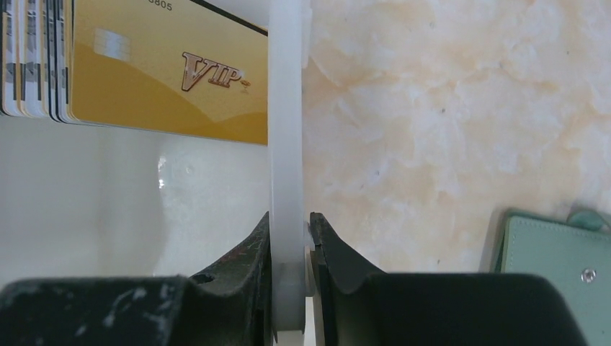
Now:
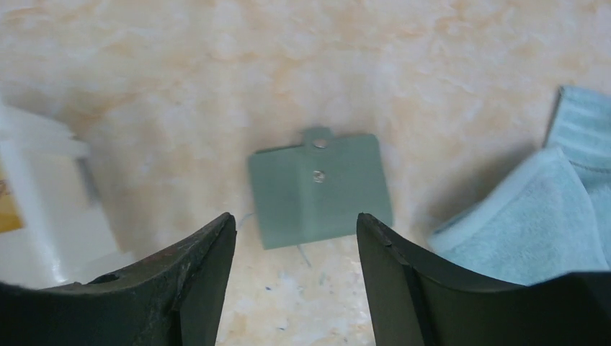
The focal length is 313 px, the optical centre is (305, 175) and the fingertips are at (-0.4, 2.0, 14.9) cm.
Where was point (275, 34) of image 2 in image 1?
[588, 71]
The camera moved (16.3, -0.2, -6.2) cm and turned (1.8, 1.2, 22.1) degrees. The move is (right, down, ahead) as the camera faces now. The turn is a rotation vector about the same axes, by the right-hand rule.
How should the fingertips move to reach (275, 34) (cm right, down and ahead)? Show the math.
Match in image 1: (588, 71)
Lens distortion: small
Corrected for the turn = (588, 71) rotated by (-1.8, -1.2, -22.1) degrees = (517, -11)
Disparity in x = 517 - 275 = 242 px
Pixels from centre = 517 - 305 = 212 px
Depth = (focal length * move right - pixels from centre * move ahead) / disparity = (313 * 16.3 - 212 * (-6.2)) / 242 = (5101.9 - (-1314.4)) / 242 = 6416.3 / 242 = 26.5 cm
Right of the camera = (x - centre x) * depth / focal length = (275 - 305) * 26.5 / 313 = -2.5 cm
Down from the camera = (y - centre y) * depth / focal length = (34 - 175) * 26.5 / 313 = -11.9 cm
Offset = (right, down, depth) - fingertips = (-2.5, -11.9, 26.5) - (-0.4, 2.0, 14.9) = (-2.1, -13.9, 11.6) cm
Would closing now pinch that exact spot? no
